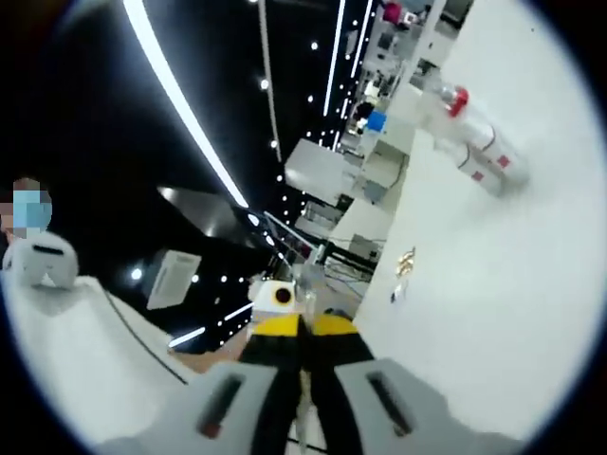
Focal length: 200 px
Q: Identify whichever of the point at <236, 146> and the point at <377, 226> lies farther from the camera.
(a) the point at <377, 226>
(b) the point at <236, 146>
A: (b) the point at <236, 146>
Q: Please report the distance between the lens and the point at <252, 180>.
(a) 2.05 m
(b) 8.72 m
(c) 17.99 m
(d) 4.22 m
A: (d) 4.22 m
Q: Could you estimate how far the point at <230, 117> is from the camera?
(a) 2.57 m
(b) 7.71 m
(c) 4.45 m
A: (a) 2.57 m
